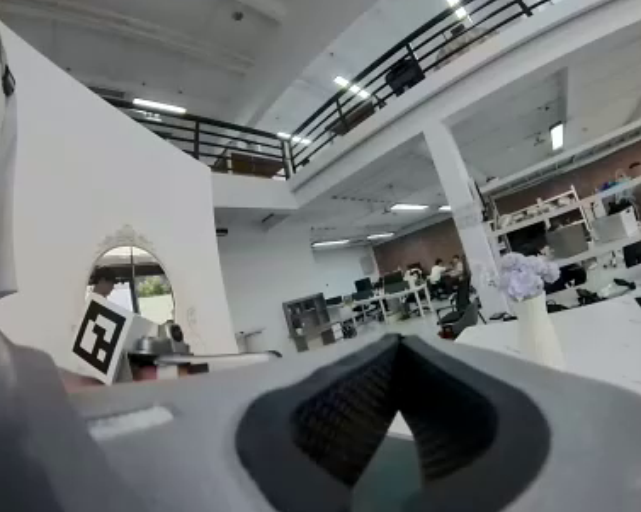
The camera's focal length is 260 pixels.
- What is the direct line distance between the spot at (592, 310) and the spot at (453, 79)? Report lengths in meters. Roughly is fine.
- The straight-line distance between the spot at (592, 310) and the spot at (453, 79) is 2.2 meters.
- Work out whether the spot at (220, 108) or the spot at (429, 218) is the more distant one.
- Of the spot at (220, 108) and the spot at (429, 218), the one with the larger depth is the spot at (220, 108).
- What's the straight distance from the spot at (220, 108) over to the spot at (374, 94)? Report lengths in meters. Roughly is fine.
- The Euclidean distance from the spot at (220, 108) to the spot at (374, 94) measures 4.9 meters.
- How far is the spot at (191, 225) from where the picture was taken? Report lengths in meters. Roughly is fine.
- The estimated depth of the spot at (191, 225) from the camera is 1.5 meters.
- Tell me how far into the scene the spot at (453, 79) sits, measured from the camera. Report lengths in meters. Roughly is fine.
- Relative to the camera, the spot at (453, 79) sits at a depth of 1.7 meters.
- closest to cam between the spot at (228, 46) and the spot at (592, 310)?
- Between the spot at (228, 46) and the spot at (592, 310), the one that comes first in depth is the spot at (592, 310).
